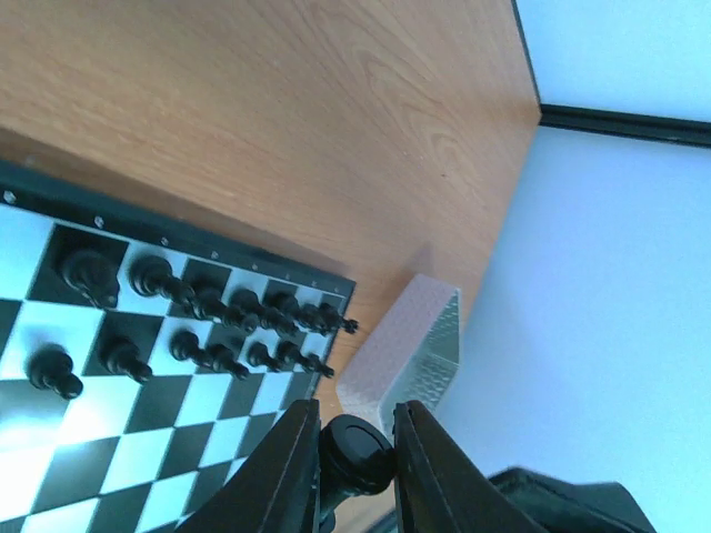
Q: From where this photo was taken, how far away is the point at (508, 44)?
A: 20.3 inches.
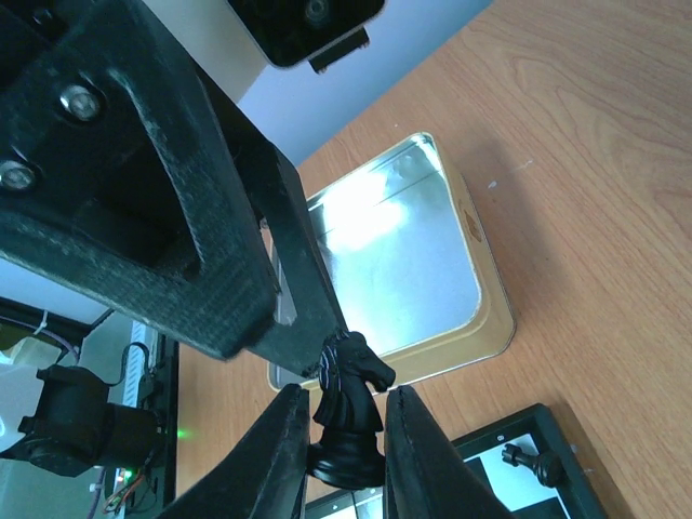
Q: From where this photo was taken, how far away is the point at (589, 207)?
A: 11.6 inches.
